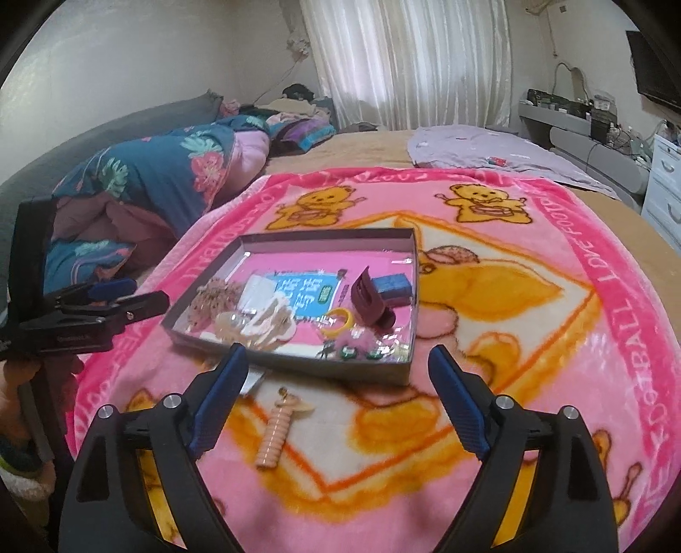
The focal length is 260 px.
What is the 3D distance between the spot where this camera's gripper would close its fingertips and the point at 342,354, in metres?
0.087

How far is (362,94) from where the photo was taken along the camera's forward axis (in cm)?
216.8

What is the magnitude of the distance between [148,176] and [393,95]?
2491 millimetres

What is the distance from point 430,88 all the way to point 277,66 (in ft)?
5.238

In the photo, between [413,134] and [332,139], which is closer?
[413,134]

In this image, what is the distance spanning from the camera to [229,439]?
188mm

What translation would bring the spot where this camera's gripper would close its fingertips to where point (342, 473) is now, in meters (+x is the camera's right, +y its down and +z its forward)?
(0.003, 0.111, 0.029)

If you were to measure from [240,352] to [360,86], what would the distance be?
9.308 ft

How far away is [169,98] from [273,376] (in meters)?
2.191

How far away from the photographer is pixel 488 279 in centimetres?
30.2

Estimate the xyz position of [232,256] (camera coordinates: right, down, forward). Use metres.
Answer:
(-0.183, -0.040, 0.427)

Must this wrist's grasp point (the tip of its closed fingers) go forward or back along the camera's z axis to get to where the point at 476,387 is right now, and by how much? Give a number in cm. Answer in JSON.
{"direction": "back", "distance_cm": 4.6}

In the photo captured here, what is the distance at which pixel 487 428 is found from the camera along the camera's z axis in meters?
0.064

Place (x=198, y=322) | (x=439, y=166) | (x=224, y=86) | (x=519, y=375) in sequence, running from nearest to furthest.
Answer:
(x=519, y=375) → (x=198, y=322) → (x=439, y=166) → (x=224, y=86)

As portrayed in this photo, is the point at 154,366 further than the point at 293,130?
No

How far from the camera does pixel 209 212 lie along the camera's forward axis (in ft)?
1.922

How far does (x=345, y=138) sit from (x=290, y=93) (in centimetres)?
146.9

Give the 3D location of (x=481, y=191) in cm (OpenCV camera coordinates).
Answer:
(33.7, -20.8, 52.3)

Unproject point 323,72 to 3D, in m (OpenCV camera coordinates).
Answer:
(-0.144, -2.121, 2.056)

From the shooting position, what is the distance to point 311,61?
6.582 ft

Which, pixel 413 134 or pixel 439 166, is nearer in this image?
pixel 439 166

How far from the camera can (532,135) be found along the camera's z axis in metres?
1.853

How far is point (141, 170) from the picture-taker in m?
0.421

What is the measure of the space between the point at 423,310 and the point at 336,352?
0.122 metres

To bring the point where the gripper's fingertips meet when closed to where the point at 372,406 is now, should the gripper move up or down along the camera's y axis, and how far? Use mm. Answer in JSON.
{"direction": "down", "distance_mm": 74}

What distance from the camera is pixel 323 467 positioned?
0.540 feet

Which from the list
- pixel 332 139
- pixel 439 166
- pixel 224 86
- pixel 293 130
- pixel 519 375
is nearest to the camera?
pixel 519 375
